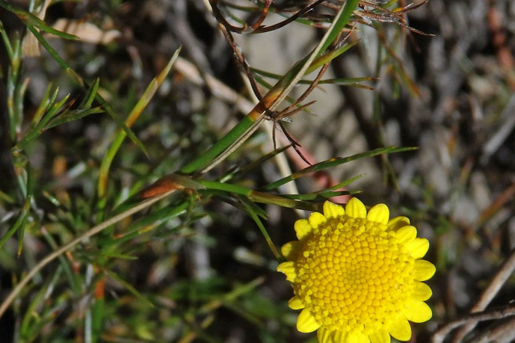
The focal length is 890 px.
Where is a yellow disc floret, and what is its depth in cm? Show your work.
Pixel: (356, 276)
Endpoints: (310, 214), (405, 339)
Apparent size = √((405 - 310)² + (339 - 214)²) = 157 px
Physical size ≈ 1.4 cm
Depth = focal length × physical size / apparent size = 890 × 1.4 / 157 = 7.9 cm
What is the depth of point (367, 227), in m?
0.082
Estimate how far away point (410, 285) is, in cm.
8.3
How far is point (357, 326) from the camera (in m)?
0.083
